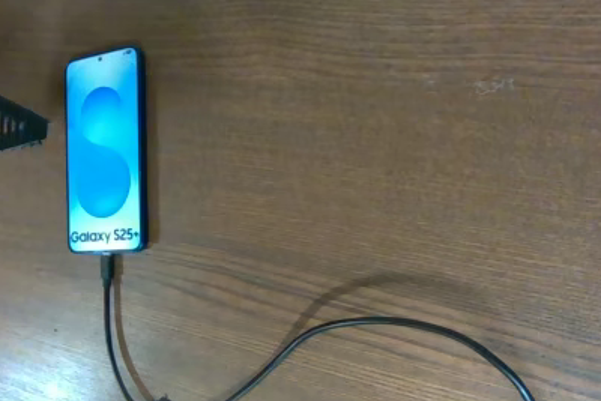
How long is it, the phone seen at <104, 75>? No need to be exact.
About 16 cm
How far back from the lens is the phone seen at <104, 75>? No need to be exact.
About 38 cm
